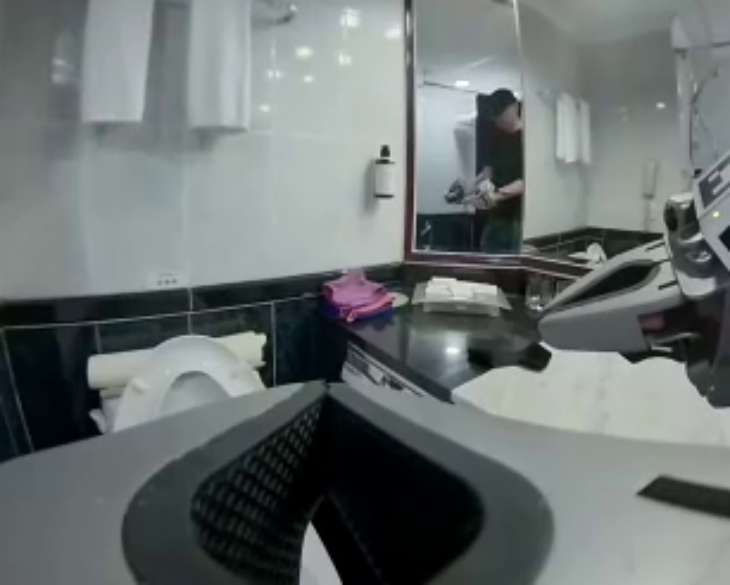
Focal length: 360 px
1. Could you figure out which of point (414, 305) and the toilet at (181, 372) is farther away?
Point (414, 305)
2. Taking 40 centimeters as the threshold, is point (136, 229) beyond it from the camera? True or false?
True
3. I'm trying to tell which is farther from the camera, point (612, 174) or point (170, 158).
Point (612, 174)
4. How much is the distance from point (269, 238) to the toilet at (181, 372)? A rough figure will do.
41 centimeters
